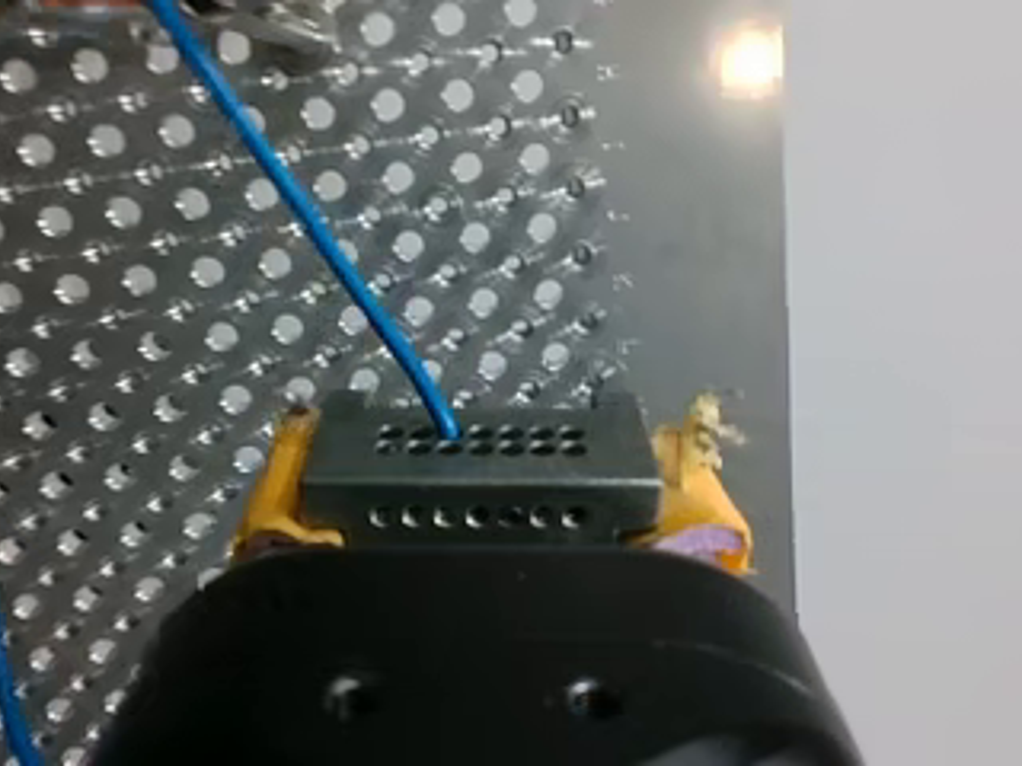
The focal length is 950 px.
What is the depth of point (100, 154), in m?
0.274
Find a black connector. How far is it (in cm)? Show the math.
Pixel: (474, 458)
Edge pixels: (305, 468), (656, 472)
Apparent span = sqrt((656 - 305)^2 + (472 - 468)^2) = 351 px
True span: about 4.2 cm
Distance = focal length * true span / apparent span = 950 * 4.2 / 351 = 11.4 cm
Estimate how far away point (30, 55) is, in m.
0.266
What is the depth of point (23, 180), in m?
0.275
